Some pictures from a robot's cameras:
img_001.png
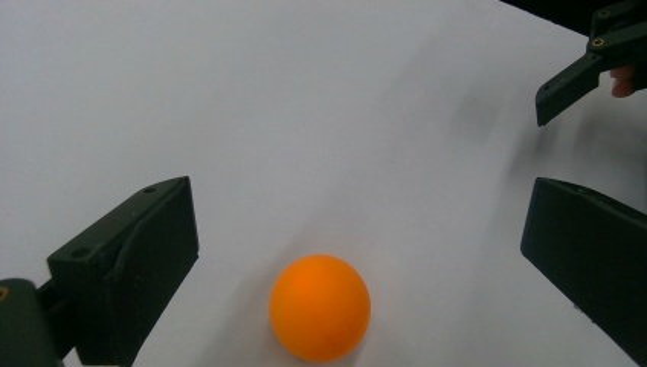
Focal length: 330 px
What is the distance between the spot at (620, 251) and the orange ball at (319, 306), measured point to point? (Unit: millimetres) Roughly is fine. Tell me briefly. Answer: Around 85 mm.
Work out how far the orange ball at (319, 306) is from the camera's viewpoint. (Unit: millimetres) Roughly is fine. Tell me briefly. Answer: Roughly 118 mm from the viewpoint.
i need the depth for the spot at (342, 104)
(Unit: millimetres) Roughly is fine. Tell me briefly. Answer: It's roughly 229 mm from the lens.
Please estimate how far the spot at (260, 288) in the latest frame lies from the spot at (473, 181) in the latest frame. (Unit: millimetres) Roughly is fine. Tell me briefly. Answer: I get 145 mm.
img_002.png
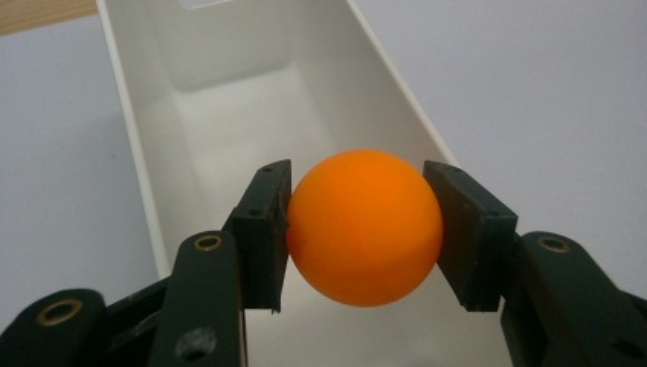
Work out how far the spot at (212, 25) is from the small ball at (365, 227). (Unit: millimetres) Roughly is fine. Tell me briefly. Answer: 186 mm or so.
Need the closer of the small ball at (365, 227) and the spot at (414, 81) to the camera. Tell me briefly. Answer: The small ball at (365, 227), it seems.
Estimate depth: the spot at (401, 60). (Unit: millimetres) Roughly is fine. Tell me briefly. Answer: Roughly 262 mm.
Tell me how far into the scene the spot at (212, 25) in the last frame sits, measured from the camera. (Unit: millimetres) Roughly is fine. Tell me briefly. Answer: Depth: 206 mm.
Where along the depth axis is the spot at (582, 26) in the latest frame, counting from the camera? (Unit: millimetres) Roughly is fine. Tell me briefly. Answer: It's about 286 mm away.
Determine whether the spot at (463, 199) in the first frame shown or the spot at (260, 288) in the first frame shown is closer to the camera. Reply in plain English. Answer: Should be the spot at (260, 288) in the first frame shown.
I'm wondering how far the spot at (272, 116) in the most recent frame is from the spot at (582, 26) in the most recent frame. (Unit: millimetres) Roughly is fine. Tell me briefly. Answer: I get 280 mm.
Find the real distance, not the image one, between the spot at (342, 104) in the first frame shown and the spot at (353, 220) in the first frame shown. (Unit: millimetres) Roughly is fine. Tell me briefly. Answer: Straight line: 89 mm.
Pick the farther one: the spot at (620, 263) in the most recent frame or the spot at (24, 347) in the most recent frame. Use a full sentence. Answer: The spot at (620, 263) in the most recent frame, it's more distant.
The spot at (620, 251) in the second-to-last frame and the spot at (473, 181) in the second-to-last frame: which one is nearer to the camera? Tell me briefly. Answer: Closer: the spot at (620, 251) in the second-to-last frame
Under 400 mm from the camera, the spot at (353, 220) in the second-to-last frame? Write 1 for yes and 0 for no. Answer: 1
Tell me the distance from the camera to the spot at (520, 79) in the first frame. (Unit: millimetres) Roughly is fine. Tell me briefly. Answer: Close to 277 mm.
